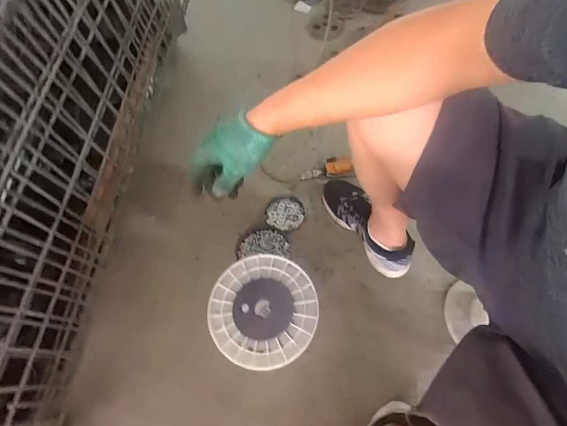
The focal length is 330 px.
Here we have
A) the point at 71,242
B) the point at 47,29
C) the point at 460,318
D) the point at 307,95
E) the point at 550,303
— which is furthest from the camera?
the point at 460,318

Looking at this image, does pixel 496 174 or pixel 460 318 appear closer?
pixel 496 174

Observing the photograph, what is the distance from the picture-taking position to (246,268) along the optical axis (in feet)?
2.02

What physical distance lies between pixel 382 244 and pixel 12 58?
2.380 ft

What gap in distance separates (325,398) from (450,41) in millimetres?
701

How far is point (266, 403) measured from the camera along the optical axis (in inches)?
28.03

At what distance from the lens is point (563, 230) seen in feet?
0.89

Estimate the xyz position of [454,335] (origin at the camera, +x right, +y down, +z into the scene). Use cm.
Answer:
(37.8, 27.1, 73.8)

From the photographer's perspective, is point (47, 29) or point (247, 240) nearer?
point (47, 29)

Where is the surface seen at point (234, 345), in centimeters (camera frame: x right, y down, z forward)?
(-8.3, 22.6, 56.8)

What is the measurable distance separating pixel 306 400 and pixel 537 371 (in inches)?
18.95

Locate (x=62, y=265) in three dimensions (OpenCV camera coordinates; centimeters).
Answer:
(-41.3, 9.7, 62.5)

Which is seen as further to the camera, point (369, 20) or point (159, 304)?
point (369, 20)

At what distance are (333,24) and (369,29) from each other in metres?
0.12

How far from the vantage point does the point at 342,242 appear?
0.85 m

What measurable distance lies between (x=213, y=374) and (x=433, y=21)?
2.530ft

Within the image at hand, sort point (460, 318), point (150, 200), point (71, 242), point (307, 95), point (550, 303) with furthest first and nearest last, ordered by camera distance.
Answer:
1. point (150, 200)
2. point (460, 318)
3. point (71, 242)
4. point (307, 95)
5. point (550, 303)

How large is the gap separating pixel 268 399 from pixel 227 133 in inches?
22.82

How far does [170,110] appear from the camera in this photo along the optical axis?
1071 millimetres

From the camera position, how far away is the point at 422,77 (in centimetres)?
36.8

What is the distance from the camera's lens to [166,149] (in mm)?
1032

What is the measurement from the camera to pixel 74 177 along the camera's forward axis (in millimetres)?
632

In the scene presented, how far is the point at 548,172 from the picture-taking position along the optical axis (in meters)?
0.40
